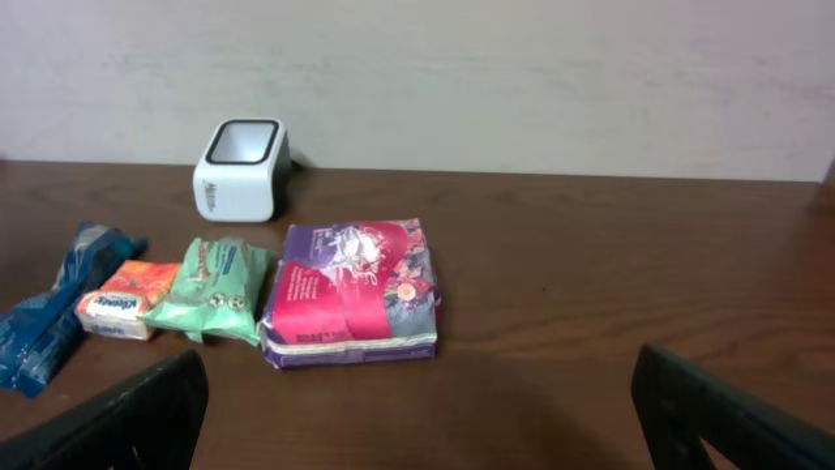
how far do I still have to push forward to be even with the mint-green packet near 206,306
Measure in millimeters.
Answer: 190 millimeters.
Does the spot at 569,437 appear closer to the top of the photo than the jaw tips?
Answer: No.
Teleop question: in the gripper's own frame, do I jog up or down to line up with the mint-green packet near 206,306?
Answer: Down.
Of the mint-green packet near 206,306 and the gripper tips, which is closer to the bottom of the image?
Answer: The gripper tips.
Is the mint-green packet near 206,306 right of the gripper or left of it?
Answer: Left.
